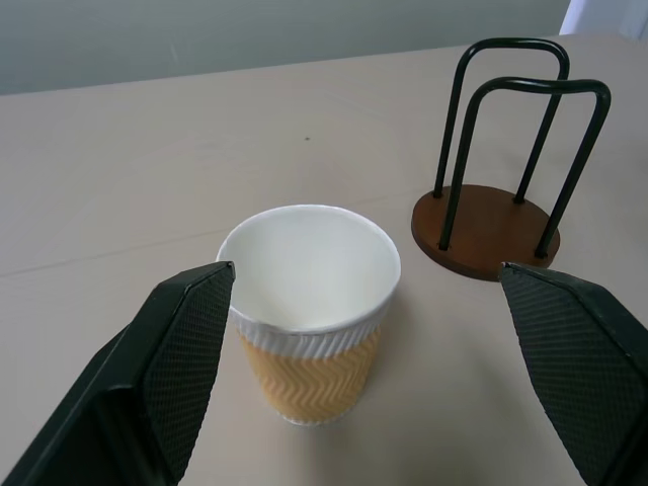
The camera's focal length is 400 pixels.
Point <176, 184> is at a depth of 14.6 inches.
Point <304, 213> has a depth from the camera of 7.4 inches.
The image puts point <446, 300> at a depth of 10.0 inches.
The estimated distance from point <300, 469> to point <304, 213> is 4.7 inches.
